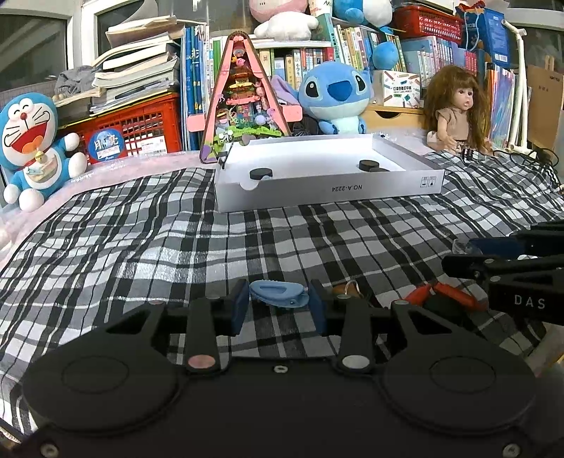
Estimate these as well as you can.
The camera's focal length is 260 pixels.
depth to the pale blue clip at (x=278, y=294):
6 inches
the checked cloth at (x=176, y=229) to the pale blue clip at (x=278, y=294) dist:
6 inches
camera range to the checked cloth at (x=176, y=229):
10 inches
the spot at pixel (x=269, y=138) z distance from camera:
19 inches
